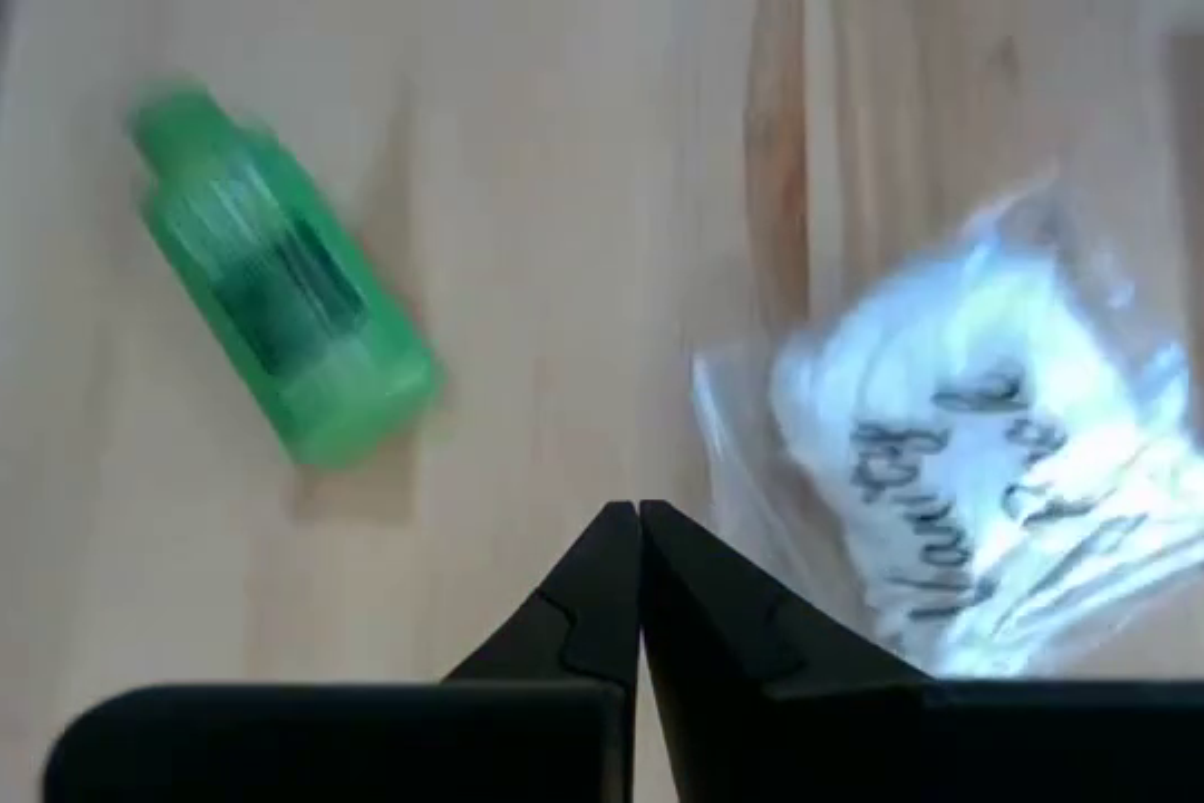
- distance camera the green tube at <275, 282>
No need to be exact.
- 16 cm
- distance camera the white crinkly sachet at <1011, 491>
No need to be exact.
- 14 cm
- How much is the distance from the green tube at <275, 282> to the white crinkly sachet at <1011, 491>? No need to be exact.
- 16 cm
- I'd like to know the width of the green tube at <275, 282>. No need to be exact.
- 4 cm
